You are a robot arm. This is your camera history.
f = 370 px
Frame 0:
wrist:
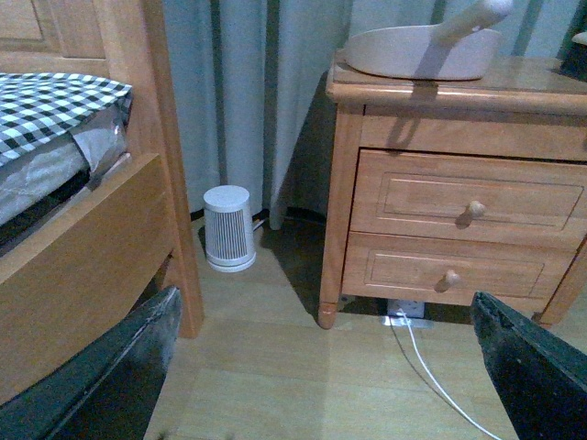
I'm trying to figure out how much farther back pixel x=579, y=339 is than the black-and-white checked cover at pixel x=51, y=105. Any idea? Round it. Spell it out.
Thirteen inches.

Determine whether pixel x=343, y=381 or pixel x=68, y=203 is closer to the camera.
Pixel x=68, y=203.

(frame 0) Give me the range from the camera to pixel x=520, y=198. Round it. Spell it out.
Twenty-two inches.

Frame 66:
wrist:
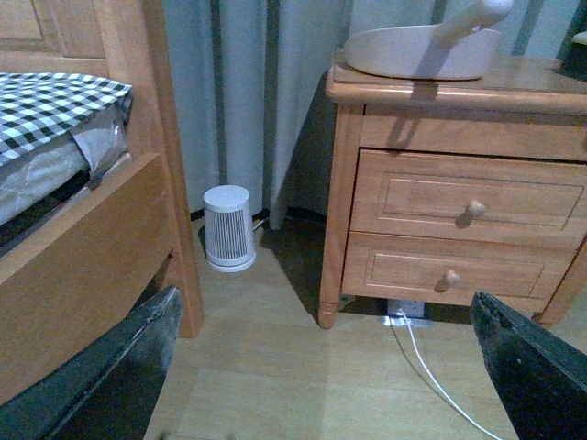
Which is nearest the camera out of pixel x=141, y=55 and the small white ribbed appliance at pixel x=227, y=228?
Pixel x=141, y=55.

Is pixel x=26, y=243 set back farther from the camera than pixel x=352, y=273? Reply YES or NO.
NO.

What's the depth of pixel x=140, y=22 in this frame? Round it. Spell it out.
Sixteen inches.

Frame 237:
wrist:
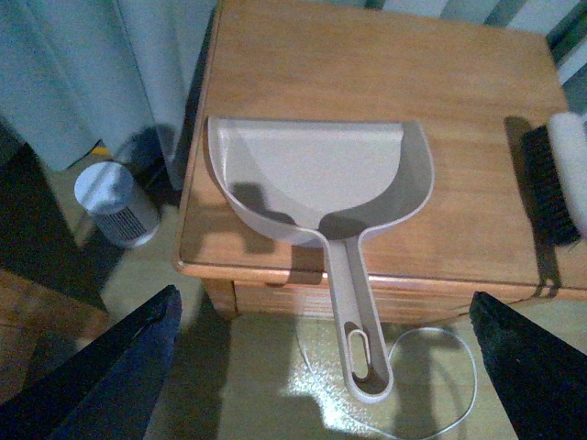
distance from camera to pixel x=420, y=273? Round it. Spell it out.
Fifteen inches.

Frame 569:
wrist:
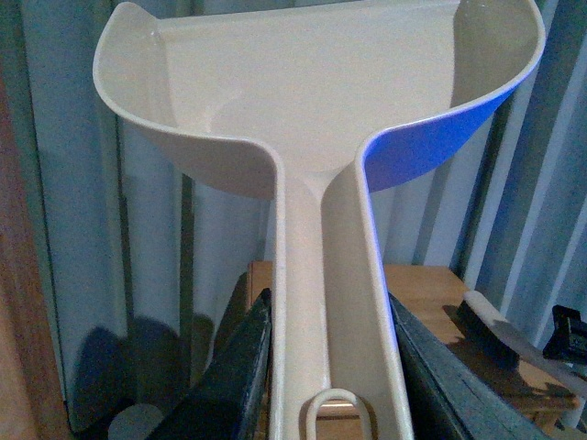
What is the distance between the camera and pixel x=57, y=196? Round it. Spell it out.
Twenty-eight inches.

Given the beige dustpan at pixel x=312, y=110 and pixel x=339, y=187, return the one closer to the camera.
Pixel x=339, y=187.

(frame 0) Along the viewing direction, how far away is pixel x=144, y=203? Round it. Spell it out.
Nineteen inches.

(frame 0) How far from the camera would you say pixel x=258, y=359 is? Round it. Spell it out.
Twenty-eight inches.

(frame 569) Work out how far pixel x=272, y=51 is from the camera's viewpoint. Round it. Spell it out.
Nine inches.

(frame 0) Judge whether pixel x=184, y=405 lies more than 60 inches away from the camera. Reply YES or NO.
NO.

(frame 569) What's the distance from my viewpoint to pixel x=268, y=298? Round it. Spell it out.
Four inches.

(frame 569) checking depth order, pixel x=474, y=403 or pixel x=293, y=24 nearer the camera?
Pixel x=474, y=403.

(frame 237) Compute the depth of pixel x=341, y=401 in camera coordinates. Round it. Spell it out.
Thirty inches.

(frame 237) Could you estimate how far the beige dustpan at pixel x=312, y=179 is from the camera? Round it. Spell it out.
Sixteen inches.

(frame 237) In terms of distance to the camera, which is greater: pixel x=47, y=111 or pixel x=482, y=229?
Pixel x=47, y=111.

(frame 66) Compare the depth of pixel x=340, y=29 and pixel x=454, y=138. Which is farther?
Pixel x=340, y=29.

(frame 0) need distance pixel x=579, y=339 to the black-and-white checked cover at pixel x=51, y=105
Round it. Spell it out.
Thirty-six inches.

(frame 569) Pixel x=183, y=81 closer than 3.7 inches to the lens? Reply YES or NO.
NO.

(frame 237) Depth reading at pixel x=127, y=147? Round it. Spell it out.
Thirty inches.

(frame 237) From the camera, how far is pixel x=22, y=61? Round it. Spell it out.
Twenty-three inches.

